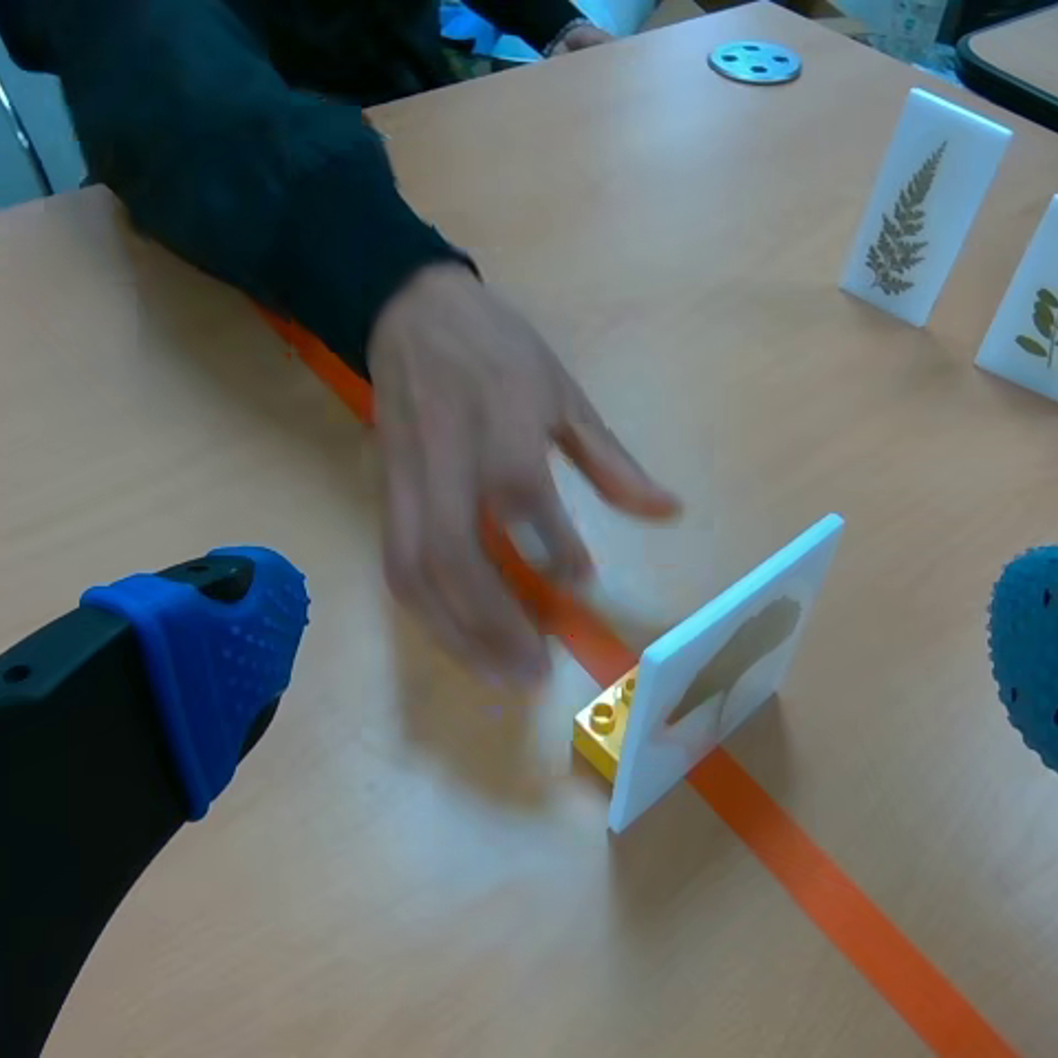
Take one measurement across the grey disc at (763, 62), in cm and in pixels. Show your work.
Physical span ≈ 7.5 cm
Endpoints: (710, 62), (801, 62)
Apparent span = 801 − 710 = 91 px
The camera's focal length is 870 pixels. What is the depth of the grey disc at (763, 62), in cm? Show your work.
Depth = focal length × physical span / apparent span = 870 × 7.5 / 91 = 71.7 cm
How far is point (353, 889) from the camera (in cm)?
28.4
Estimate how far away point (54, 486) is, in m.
0.383
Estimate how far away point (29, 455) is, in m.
0.393
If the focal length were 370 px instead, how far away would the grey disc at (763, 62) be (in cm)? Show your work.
Depth = focal length × physical span / apparent span = 370 × 7.5 / 91 = 30.5 cm
